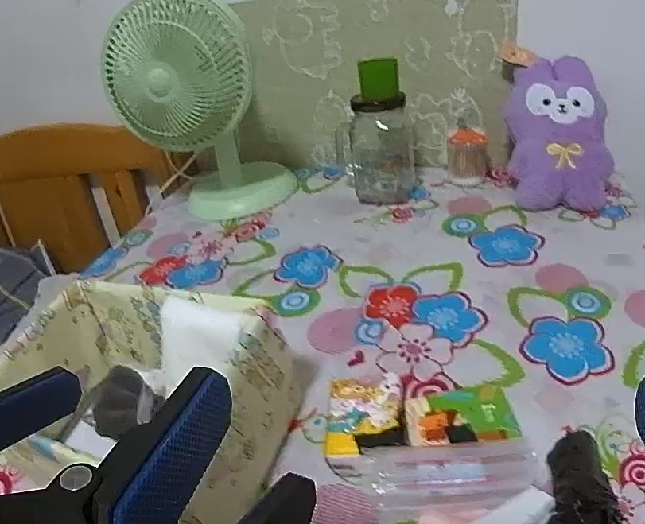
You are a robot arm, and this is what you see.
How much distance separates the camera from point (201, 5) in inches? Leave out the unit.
20.0
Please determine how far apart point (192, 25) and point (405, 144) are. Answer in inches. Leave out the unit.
12.3
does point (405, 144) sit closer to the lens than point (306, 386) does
nope
